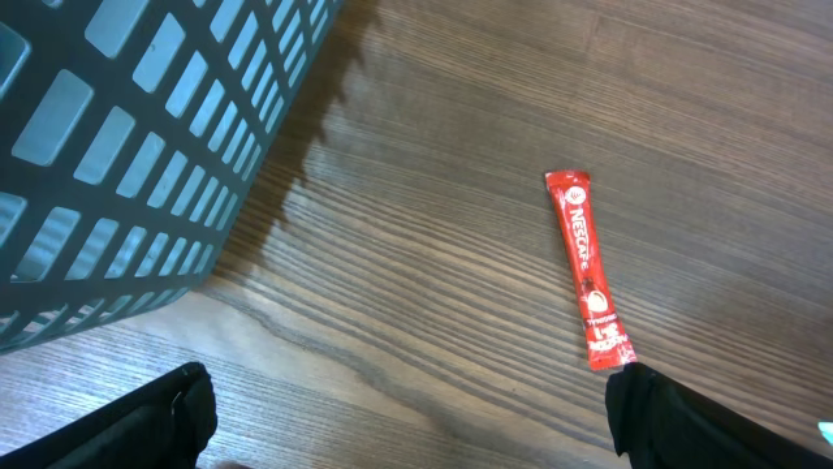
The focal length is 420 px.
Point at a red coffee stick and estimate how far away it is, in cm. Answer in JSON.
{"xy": [612, 352], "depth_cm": 31.5}
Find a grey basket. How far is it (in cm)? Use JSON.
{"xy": [149, 84], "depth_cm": 14.9}
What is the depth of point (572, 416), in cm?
31.5
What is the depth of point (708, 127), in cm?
35.4
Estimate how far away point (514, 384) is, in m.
0.316
